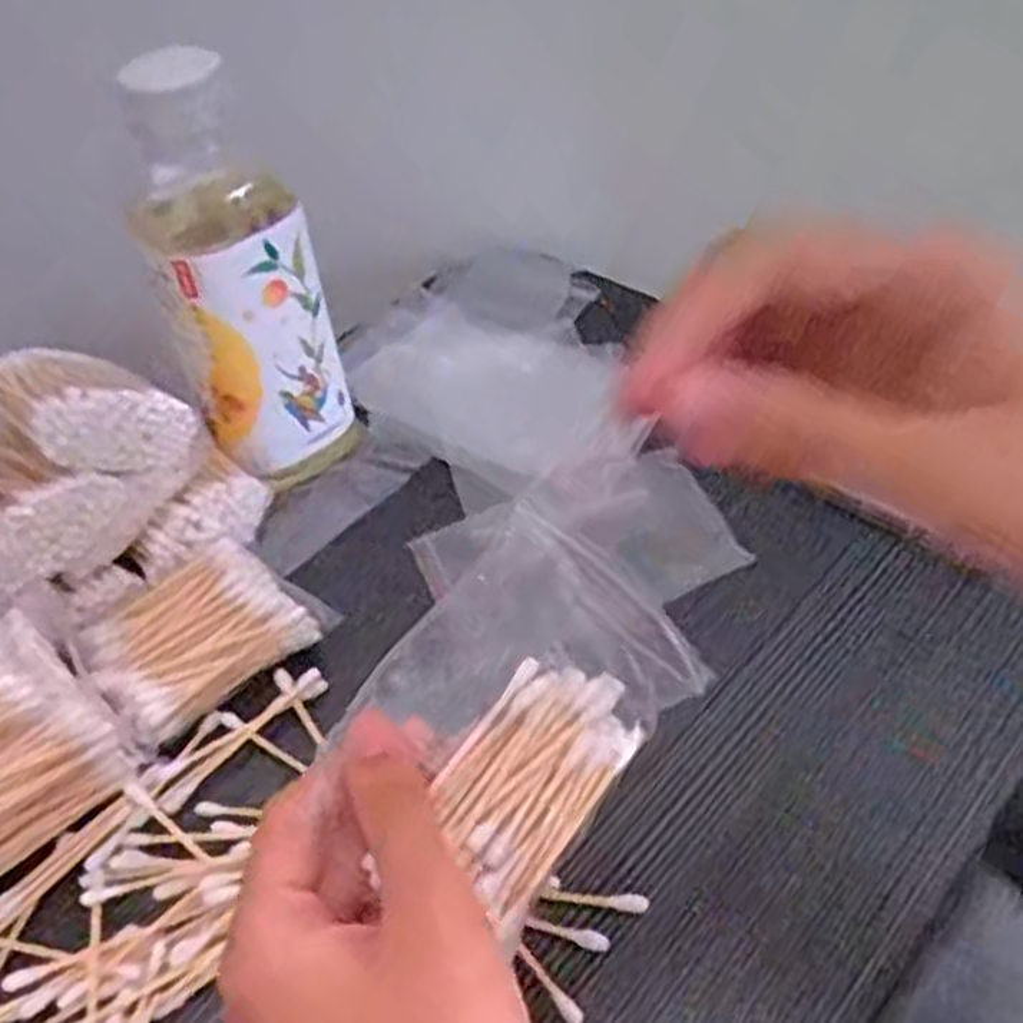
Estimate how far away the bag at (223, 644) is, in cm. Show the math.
Edges: (107, 702), (284, 580)
Real size ≈ 8.4 cm
Size in the image = √((284 − 107)² + (702 − 580)²) = 215 px
Focal length ≈ 1050 px
Distance = focal length × real size ÷ size in the image = 1050 × 8.4 ÷ 215 = 41.0 cm
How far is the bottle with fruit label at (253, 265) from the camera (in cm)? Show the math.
Edges: (152, 50), (314, 475)
Real size ≈ 19.2 cm
Size in the image = √((314 − 152)² + (475 − 50)²) = 455 px
Distance = focal length × real size ÷ size in the image = 1050 × 19.2 ÷ 455 = 44.3 cm
